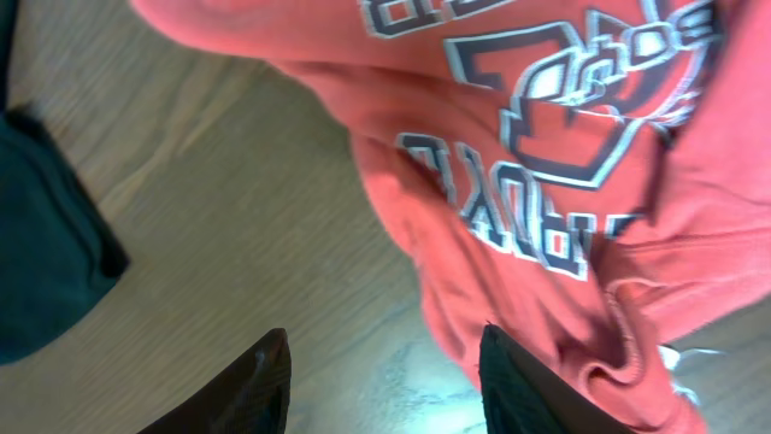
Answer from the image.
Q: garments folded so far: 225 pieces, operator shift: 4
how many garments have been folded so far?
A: 225 pieces
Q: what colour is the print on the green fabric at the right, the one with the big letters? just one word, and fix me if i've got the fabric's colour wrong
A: red
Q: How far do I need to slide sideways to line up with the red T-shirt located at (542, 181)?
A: right by 7.4 cm
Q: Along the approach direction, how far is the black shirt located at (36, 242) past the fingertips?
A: 17.6 cm
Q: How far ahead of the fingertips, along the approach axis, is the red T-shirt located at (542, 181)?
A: 9.9 cm
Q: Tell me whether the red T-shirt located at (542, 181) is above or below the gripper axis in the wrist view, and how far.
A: up by 1.1 cm
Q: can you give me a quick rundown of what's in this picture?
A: a crumpled piece of printed clothing is spread over a brown wood-grain surface, with a dark folded cloth off to the left. two black gripper fingers poke in from the bottom edge.
